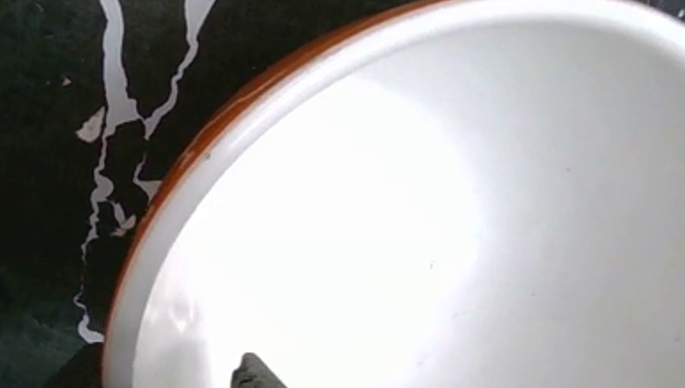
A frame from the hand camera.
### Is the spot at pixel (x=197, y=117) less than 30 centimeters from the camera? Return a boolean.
true

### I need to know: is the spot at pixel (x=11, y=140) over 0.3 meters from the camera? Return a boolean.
false

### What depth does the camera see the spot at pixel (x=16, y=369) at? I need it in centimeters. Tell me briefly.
The spot at pixel (x=16, y=369) sits 16.5 centimeters from the camera.

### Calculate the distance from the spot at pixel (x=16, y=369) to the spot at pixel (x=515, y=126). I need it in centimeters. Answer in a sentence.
The distance of the spot at pixel (x=16, y=369) from the spot at pixel (x=515, y=126) is about 11.9 centimeters.

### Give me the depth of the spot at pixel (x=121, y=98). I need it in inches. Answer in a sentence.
The spot at pixel (x=121, y=98) lies at roughly 5.9 inches from the camera.

